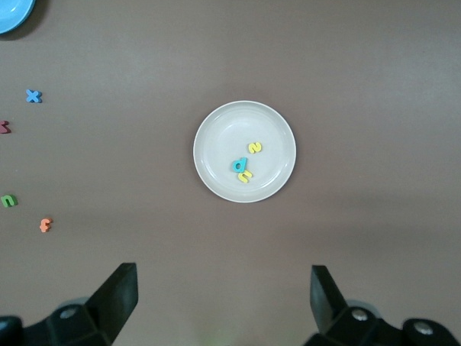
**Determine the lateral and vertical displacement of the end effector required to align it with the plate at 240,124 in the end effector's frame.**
right by 0.1 inches / up by 3.5 inches

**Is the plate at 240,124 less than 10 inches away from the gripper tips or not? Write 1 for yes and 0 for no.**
0

